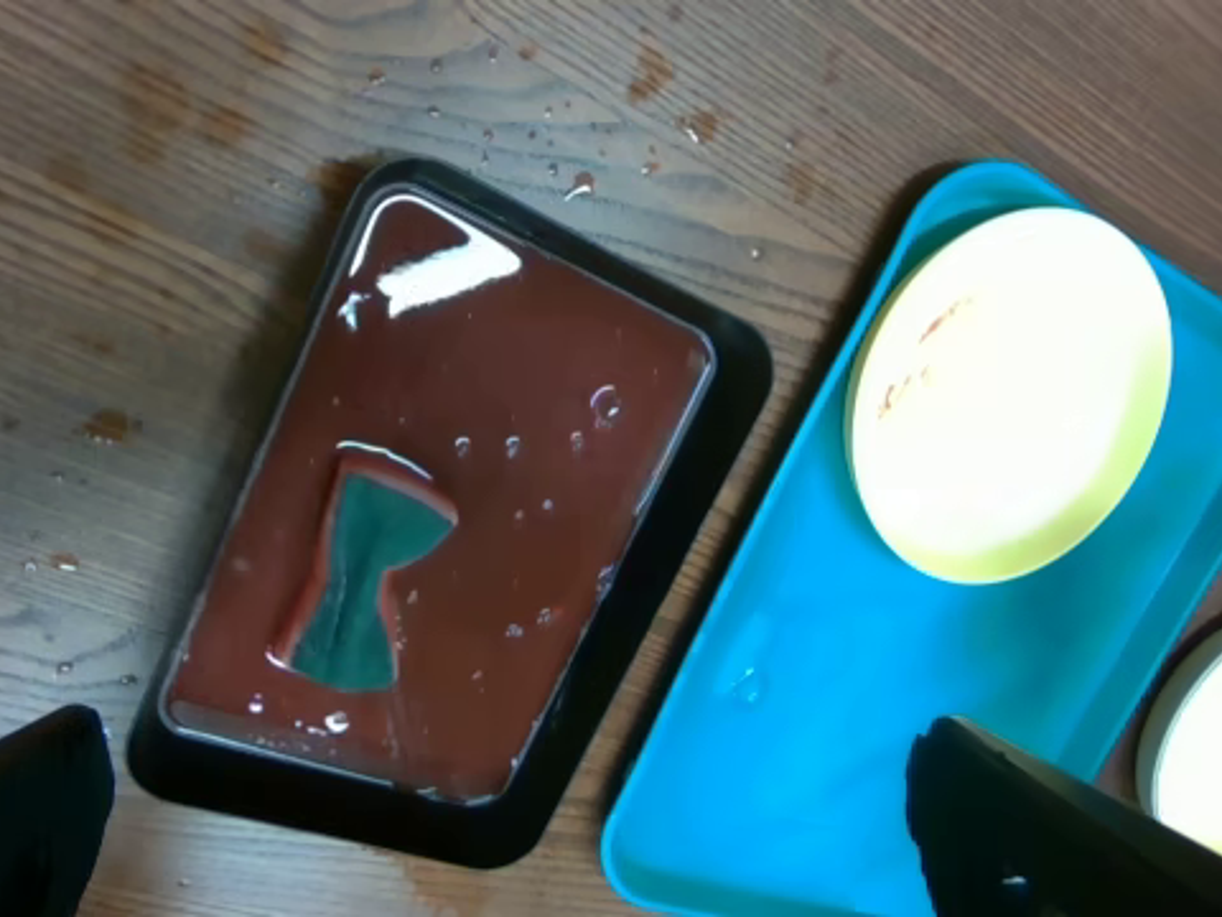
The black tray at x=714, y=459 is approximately 19.3 centimeters in width.
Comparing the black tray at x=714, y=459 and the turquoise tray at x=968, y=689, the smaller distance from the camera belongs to the black tray.
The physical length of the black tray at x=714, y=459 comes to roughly 28.6 centimeters.
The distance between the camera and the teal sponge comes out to 36.5 centimeters.
